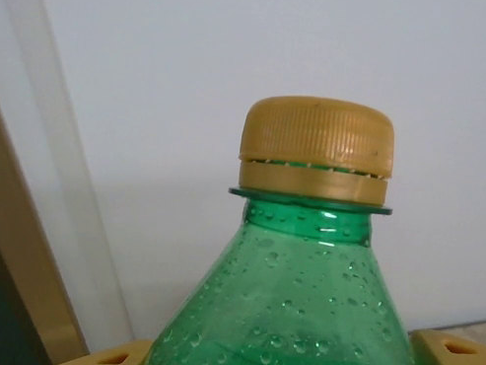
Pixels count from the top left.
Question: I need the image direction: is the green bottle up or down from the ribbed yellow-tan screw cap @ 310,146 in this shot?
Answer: down

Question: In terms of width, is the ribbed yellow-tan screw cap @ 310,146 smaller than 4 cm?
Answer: yep

